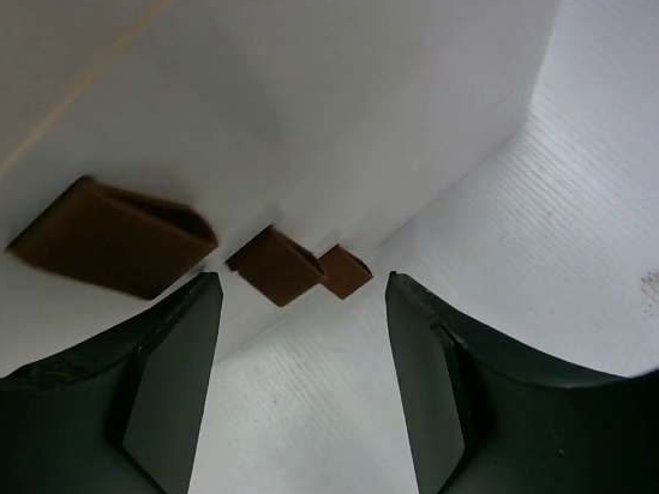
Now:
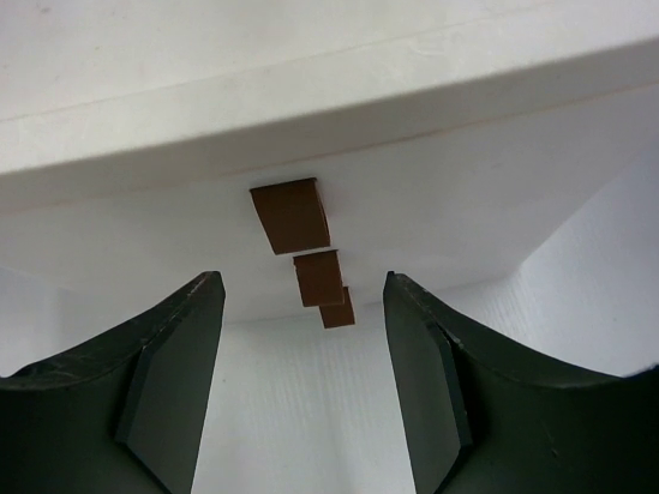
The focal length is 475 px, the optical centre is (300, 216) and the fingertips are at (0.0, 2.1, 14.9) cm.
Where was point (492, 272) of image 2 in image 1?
[503, 134]
